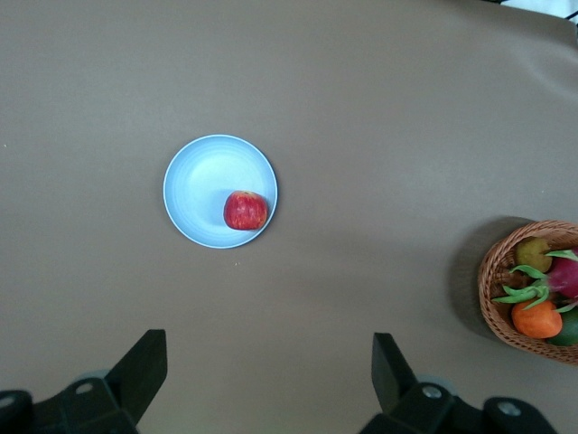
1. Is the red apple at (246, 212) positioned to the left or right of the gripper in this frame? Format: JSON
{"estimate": "left"}
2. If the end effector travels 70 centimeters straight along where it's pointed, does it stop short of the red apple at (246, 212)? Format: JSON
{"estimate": false}
